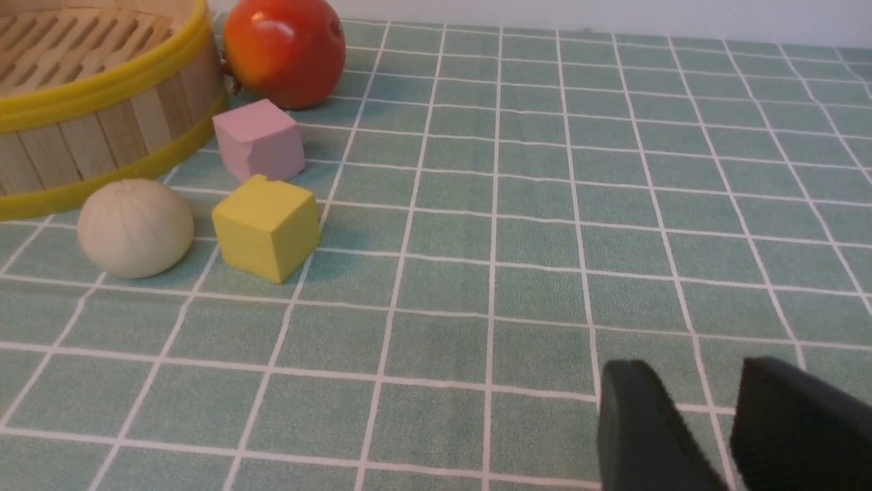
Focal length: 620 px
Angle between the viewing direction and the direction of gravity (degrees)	47
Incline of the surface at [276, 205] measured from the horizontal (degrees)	0
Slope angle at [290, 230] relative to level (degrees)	88
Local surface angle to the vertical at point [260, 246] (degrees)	0
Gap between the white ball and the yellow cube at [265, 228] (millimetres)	15
